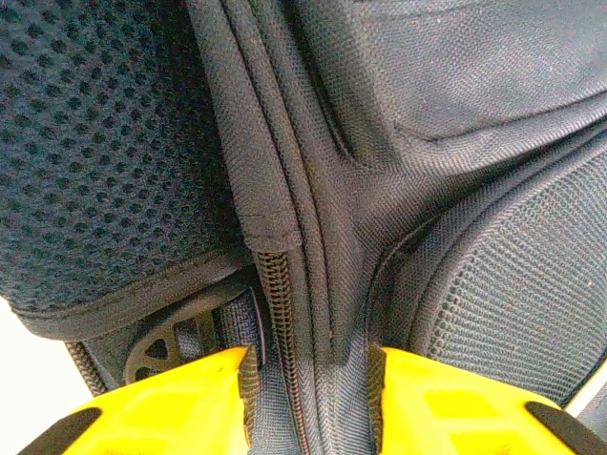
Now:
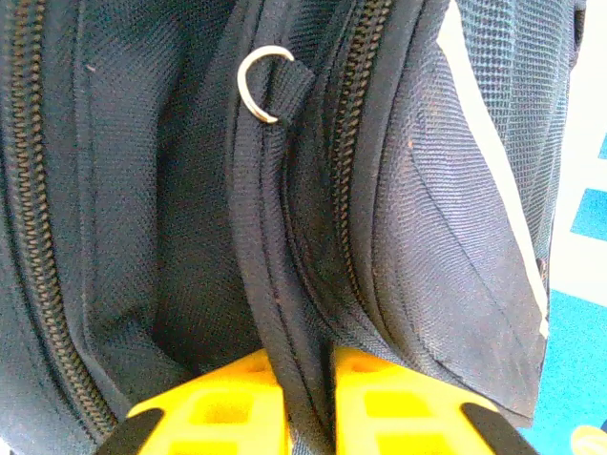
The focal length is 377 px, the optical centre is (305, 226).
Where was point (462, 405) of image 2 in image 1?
on the gripper
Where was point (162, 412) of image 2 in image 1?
on the gripper
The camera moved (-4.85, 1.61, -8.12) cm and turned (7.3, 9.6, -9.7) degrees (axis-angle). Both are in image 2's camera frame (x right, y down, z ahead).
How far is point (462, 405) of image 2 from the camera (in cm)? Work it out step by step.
In image 1: it moves with the camera, so can't triangulate
Depth by eye ≈ 6.3 cm
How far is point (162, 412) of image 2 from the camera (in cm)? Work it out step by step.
In image 1: it moves with the camera, so can't triangulate
Depth by eye ≈ 6.3 cm
